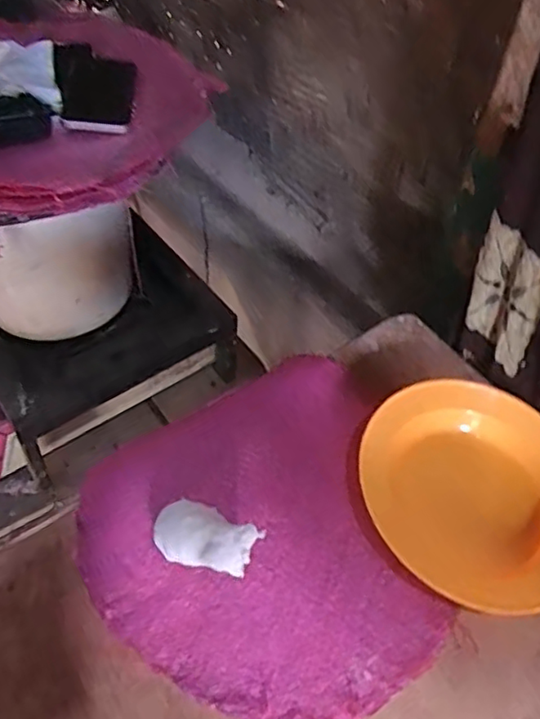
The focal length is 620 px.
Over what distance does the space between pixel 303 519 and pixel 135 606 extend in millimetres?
162

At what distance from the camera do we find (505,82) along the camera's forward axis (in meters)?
0.569

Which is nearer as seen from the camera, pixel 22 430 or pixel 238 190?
pixel 22 430

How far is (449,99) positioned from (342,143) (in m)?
0.244

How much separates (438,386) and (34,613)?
1.375 ft

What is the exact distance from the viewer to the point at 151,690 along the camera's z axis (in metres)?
0.496

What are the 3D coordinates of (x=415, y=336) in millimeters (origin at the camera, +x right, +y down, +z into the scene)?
(175, -29, 739)

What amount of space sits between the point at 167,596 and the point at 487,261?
43.3 centimetres

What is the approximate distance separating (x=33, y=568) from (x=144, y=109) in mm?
445

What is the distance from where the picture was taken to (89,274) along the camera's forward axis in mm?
713

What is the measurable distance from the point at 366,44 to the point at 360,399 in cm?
51.9

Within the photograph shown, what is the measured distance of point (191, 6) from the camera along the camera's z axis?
3.798 ft

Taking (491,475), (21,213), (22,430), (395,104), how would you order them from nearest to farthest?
1. (21,213)
2. (491,475)
3. (22,430)
4. (395,104)

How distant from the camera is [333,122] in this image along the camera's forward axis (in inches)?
37.95

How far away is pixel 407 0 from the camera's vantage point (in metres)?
0.721

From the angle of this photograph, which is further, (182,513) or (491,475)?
(491,475)

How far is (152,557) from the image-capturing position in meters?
0.556

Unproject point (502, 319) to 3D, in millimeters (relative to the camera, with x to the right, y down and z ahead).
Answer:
(247, -44, 653)

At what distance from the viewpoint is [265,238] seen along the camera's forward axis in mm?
1066

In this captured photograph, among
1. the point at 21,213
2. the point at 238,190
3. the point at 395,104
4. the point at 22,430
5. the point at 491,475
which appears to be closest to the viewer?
the point at 21,213

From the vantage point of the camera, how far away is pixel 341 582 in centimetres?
55.6

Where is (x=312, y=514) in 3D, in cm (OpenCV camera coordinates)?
(4.0, 14.2, 59.2)

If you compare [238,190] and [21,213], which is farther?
[238,190]
